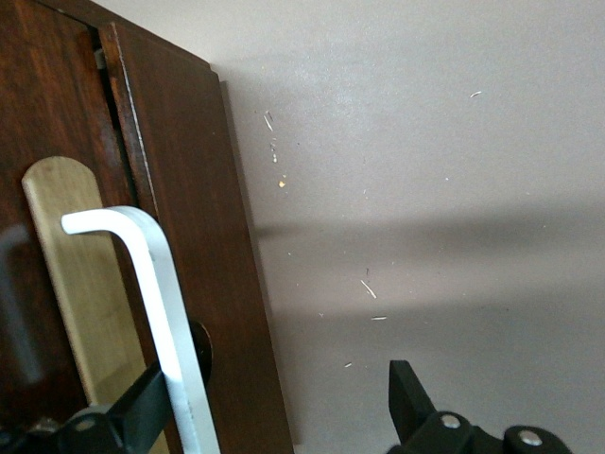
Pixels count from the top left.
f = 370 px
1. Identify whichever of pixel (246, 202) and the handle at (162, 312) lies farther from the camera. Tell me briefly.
Pixel (246, 202) is further.
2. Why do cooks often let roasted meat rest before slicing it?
Resting helps the meat hold on to its juices when it is cut.
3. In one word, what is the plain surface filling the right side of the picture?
Wall
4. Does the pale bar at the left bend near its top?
Yes, it does
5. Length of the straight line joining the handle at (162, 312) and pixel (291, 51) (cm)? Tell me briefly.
About 19.9 cm.
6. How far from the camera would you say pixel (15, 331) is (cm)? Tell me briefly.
Roughly 11.3 cm.
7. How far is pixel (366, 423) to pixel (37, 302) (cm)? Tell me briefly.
Somewhere around 25.9 cm.
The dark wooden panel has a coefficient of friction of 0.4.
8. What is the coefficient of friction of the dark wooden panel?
It is 0.4
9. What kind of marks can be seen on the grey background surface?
It has scattered pale scratches, chips and small specks.
